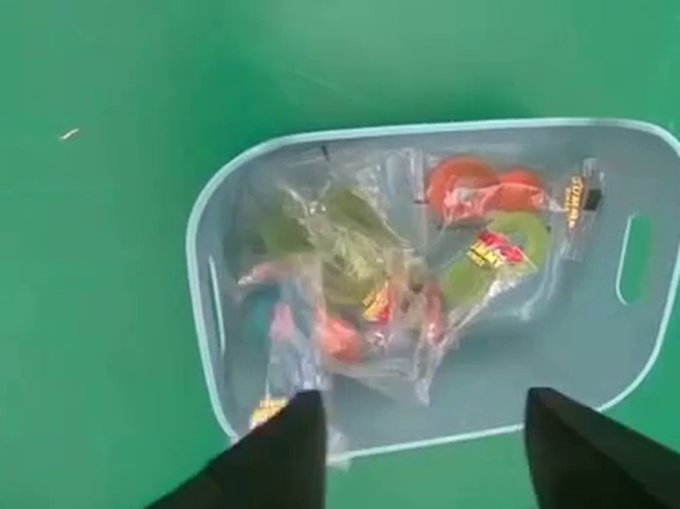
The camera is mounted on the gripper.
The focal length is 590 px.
In which direction and by how much should the end effector translate sideways to align with the teal tray at (657, 346), in cm? Positive means right.
+9.1

Moving forward 4 cm along where it's aimed, does the hand stay short of the teal tray at (657, 346)?
yes

